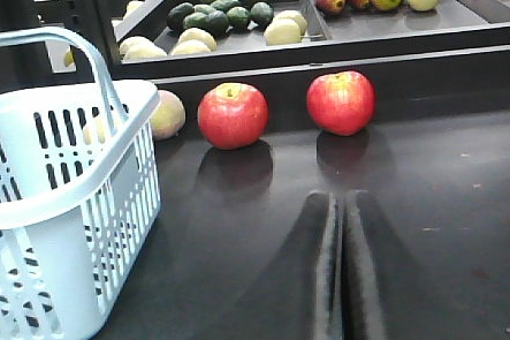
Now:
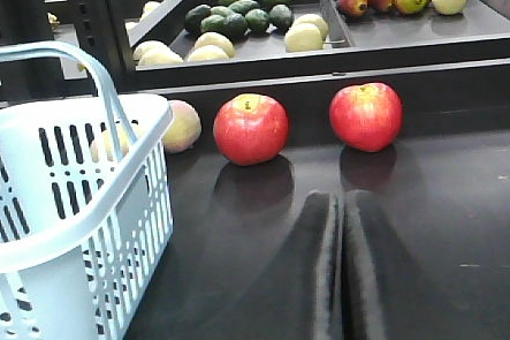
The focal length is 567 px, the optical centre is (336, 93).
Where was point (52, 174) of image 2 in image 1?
[46, 156]
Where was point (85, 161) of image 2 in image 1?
[78, 144]
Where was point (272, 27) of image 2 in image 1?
[253, 23]
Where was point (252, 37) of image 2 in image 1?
[234, 33]
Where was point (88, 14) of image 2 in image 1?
[76, 9]
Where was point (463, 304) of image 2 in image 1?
[424, 261]
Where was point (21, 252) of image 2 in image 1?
[29, 209]
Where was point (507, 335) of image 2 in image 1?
[461, 285]
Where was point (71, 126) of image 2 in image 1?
[65, 110]
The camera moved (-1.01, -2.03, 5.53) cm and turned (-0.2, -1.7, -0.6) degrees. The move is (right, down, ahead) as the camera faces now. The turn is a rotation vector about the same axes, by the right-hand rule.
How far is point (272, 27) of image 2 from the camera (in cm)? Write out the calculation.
Match in image 1: (253, 23)
Lens distortion: small
Without the rotation = (253, 23) rotated by (0.2, 1.7, 0.6) degrees = (271, 20)
Parallax in y = 20 - 27 = -7 px, too small to triangulate
Depth ≈ 141.6 cm
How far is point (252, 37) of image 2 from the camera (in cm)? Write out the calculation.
Match in image 1: (234, 33)
Lens distortion: small
Without the rotation = (234, 33) rotated by (0.2, 1.7, 0.6) degrees = (252, 30)
Parallax in y = 30 - 37 = -7 px, too small to triangulate
Depth ≈ 133.5 cm
